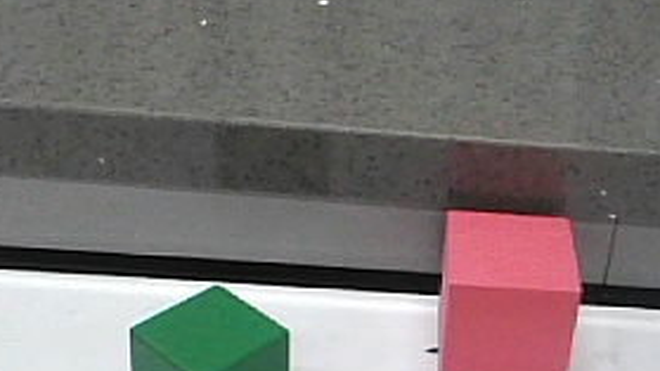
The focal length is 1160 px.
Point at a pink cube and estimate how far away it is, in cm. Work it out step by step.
Position in the image: (509, 310)
Edges: (443, 298), (578, 305)
Apparent span = sqrt((578 - 443)^2 + (305 - 298)^2) = 135 px
Actual span: about 5.9 cm
Distance = focal length * actual span / apparent span = 1160 * 5.9 / 135 = 50.7 cm
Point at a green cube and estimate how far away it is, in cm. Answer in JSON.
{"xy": [209, 358], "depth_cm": 46.7}
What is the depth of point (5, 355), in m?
0.530
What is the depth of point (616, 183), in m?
0.558
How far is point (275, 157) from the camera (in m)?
0.555
